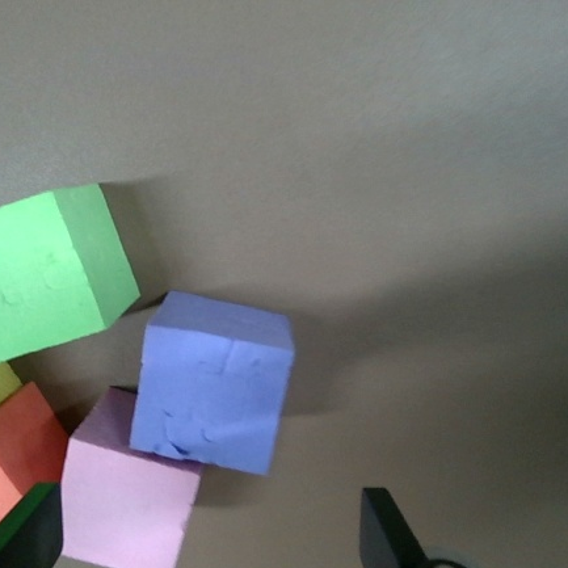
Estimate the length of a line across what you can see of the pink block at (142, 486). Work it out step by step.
Actual size: about 5.9 cm
Edge pixels: (65, 465), (193, 500)
Size in pixels = sqrt((193 - 65)^2 + (500 - 465)^2) = 133 px
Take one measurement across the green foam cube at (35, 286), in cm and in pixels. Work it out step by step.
Actual size: about 5.7 cm
Edge pixels: (8, 205), (54, 343)
Size in pixels = sqrt((54 - 8)^2 + (343 - 205)^2) = 145 px
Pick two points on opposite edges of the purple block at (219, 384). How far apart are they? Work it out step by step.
Actual size: about 6.0 cm
Edge pixels: (142, 367), (283, 398)
Size in pixels = sqrt((283 - 142)^2 + (398 - 367)^2) = 144 px
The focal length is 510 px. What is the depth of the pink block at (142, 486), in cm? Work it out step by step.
Distance from the camera = focal length * actual size / size in pixels = 510 * 5.9 / 133 = 22.6 cm
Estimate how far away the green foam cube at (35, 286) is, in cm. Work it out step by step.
Distance from the camera = focal length * actual size / size in pixels = 510 * 5.7 / 145 = 20.0 cm
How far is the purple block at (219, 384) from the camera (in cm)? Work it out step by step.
Distance from the camera = focal length * actual size / size in pixels = 510 * 6.0 / 144 = 21.2 cm
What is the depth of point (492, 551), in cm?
29.6
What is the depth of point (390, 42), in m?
0.227
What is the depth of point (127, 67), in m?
0.234
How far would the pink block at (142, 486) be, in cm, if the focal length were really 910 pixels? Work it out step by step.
Distance from the camera = focal length * actual size / size in pixels = 910 * 5.9 / 133 = 40.4 cm
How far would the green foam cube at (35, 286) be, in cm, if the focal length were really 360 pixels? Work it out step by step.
Distance from the camera = focal length * actual size / size in pixels = 360 * 5.7 / 145 = 14.2 cm
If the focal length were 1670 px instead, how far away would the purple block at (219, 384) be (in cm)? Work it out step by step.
Distance from the camera = focal length * actual size / size in pixels = 1670 * 6.0 / 144 = 69.6 cm
